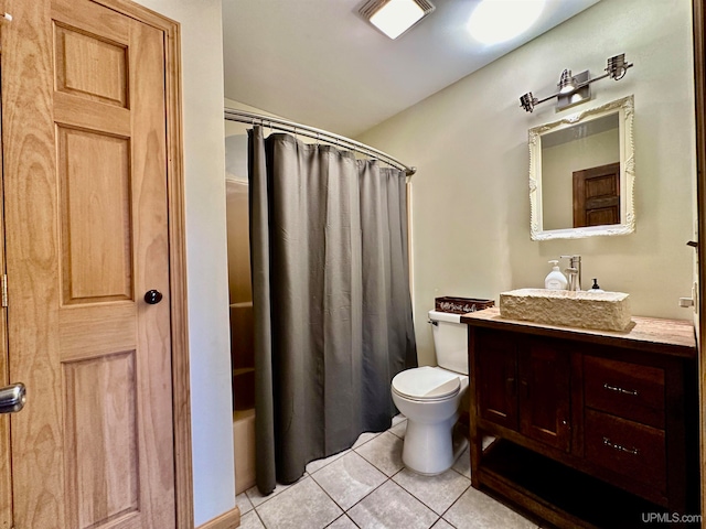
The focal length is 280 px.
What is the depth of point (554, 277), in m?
1.474
